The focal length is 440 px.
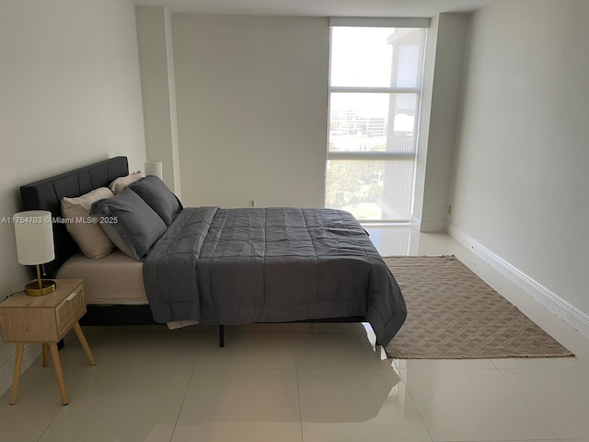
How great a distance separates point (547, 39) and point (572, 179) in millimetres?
1177

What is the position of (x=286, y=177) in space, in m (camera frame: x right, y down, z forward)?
(-0.10, -0.55, 5.49)

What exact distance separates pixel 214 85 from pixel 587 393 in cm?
455

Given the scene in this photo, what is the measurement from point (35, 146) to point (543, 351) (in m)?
3.42

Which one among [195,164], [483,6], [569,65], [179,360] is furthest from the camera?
[195,164]

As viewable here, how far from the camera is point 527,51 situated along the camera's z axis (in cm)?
374

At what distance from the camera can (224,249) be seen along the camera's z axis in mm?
2930

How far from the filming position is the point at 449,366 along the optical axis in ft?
8.66

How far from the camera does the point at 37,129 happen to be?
2664 mm

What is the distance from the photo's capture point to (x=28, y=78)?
8.45ft

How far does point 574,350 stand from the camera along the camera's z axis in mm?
2824

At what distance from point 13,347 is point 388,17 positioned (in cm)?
476

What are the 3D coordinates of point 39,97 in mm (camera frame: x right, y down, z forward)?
(-1572, -762, 2689)

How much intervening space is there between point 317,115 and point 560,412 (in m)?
3.99

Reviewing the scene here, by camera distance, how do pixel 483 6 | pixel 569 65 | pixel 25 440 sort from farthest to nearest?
pixel 483 6, pixel 569 65, pixel 25 440

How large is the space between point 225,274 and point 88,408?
0.99 meters

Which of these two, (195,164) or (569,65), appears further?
(195,164)

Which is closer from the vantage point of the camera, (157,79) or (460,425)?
(460,425)

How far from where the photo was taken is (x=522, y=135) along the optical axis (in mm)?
3826

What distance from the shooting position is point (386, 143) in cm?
554

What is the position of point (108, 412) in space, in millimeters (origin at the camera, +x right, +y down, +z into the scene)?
(-941, 968, 2205)

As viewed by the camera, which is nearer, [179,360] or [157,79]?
[179,360]

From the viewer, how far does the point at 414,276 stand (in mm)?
3957
